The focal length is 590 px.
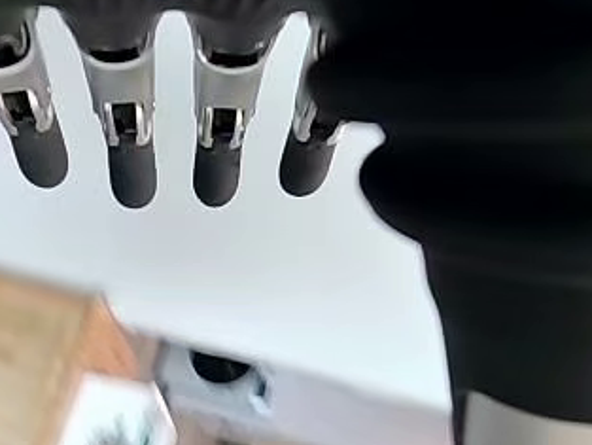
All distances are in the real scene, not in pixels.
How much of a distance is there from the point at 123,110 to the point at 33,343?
2.666 feet

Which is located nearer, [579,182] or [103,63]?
[579,182]

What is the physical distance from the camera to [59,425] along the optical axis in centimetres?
81.4

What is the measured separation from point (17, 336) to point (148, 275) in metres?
0.238

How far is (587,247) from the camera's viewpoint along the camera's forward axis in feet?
0.217

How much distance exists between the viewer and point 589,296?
7.1 centimetres

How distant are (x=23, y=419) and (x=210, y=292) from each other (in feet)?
1.184

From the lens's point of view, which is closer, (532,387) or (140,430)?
(532,387)

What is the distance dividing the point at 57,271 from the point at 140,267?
0.148 meters

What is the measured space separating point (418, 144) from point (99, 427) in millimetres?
909

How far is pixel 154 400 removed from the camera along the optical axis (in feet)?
2.908

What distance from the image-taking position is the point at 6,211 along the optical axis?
102.0 centimetres

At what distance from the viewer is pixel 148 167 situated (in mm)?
167

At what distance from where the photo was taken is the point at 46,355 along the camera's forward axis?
839 mm

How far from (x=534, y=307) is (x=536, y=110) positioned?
25mm

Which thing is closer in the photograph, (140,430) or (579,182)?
(579,182)

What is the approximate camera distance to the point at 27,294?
0.880m

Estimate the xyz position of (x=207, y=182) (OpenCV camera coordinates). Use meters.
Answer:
(-0.026, -0.011, 0.172)

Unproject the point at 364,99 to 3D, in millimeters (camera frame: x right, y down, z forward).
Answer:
(7, -14, 72)

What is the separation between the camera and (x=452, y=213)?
74 mm

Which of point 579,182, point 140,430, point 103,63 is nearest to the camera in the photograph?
point 579,182

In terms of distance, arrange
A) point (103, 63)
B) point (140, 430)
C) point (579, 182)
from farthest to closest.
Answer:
point (140, 430), point (103, 63), point (579, 182)

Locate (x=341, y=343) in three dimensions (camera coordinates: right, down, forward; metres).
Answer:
(0.074, 0.198, 0.963)
